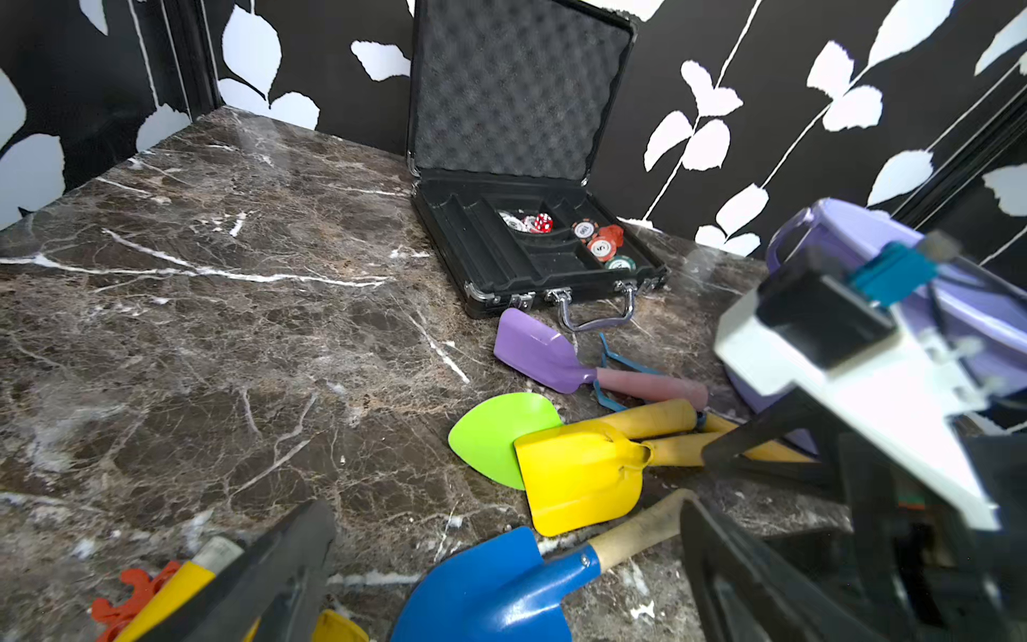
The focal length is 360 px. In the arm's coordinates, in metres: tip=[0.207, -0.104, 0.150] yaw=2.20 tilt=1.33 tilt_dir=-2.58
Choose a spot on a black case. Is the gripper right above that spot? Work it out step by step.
Black case: at (484, 288)
Where the gripper would land: (422, 628)
Offset right in the image ≈ 0.013 m
Offset up in the image ≈ 0.227 m
Image right, in the arm's axes = (cos(yaw), sin(yaw)) = (cos(2.20), sin(2.20)) = (-0.589, 0.808)
Image up, in the arm's axes = (-sin(yaw), cos(yaw)) = (-0.808, -0.589)
Move = offset right × image right + offset up × image up = 0.013 × (-0.589, 0.808) + 0.227 × (-0.808, -0.589) = (-0.191, -0.123) m
Goal = tip + move = (0.207, -0.104) + (-0.191, -0.123) = (0.016, -0.227) m
Length of the move = √((-0.191)² + (-0.123)²) = 0.227 m
Lined up (within 0.02 m)? 0.227 ≥ 0.02, so no
